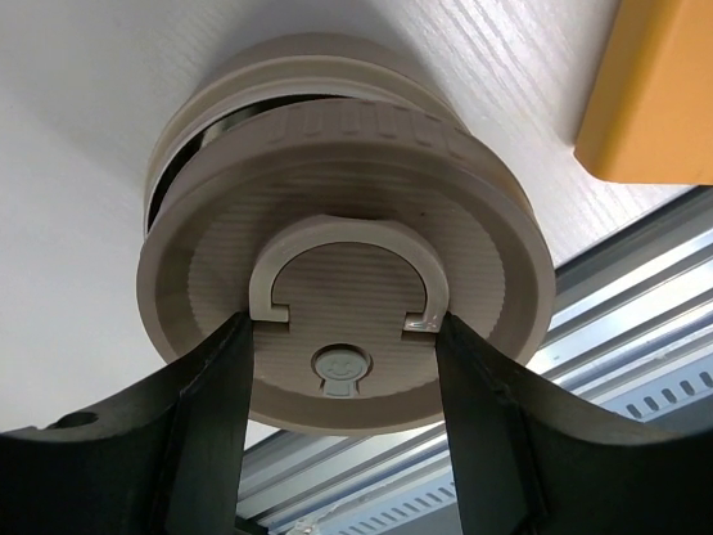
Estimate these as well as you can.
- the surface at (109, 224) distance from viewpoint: 21.3 centimeters.
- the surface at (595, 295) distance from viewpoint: 25.0 centimeters.
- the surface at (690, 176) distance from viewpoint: 17.7 centimeters.
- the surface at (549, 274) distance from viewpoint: 13.3 centimeters.
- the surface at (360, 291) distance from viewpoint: 13.5 centimeters.
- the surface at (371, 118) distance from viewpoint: 11.4 centimeters.
